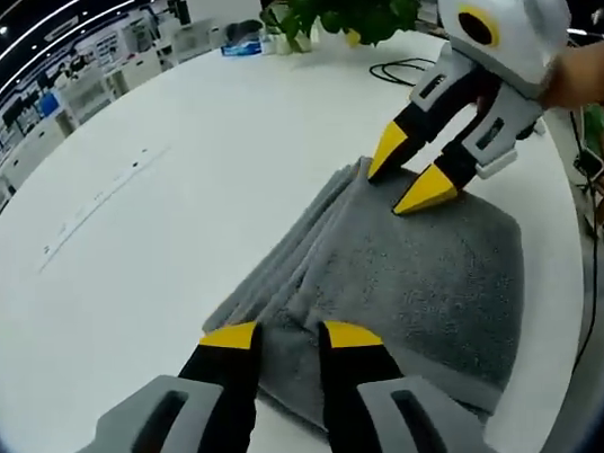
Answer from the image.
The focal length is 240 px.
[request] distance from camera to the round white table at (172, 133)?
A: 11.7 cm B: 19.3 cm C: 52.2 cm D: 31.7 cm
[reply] D
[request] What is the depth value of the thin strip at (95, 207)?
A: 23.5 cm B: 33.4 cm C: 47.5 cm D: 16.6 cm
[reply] A
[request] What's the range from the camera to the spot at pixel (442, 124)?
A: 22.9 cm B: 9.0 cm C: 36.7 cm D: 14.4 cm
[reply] D
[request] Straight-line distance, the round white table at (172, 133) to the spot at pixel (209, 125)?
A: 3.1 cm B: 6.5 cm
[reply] B
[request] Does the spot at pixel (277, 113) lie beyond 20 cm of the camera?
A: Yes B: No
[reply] A
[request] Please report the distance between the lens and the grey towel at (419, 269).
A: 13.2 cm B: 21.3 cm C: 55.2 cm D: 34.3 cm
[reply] A
